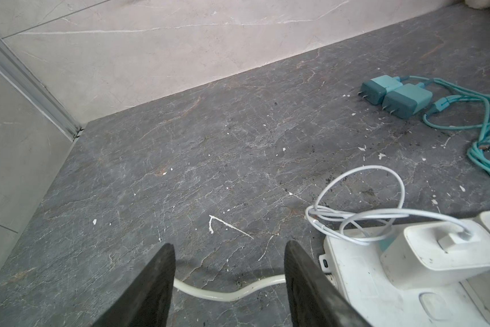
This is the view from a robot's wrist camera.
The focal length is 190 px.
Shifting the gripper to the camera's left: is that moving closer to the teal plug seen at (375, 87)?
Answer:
no
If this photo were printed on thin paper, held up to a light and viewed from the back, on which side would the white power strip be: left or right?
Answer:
left
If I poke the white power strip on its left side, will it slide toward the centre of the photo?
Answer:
no
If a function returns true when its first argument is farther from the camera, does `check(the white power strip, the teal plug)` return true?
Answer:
no
